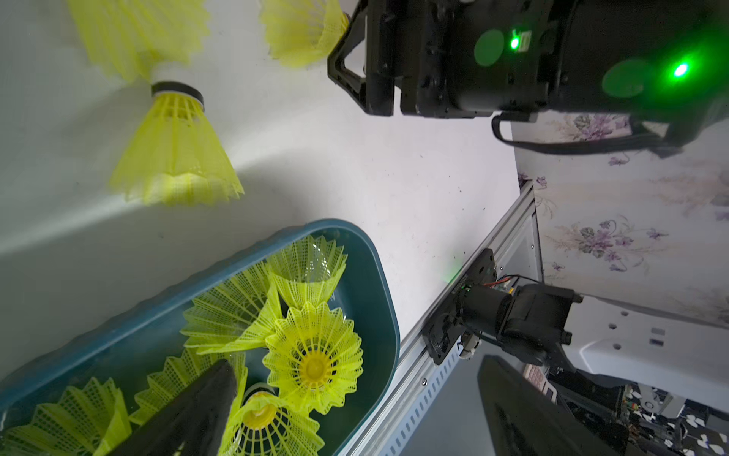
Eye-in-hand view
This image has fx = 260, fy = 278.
the dark teal storage box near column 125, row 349 L/R of the fingertips	left
the dark teal storage box depth estimate	162 millimetres
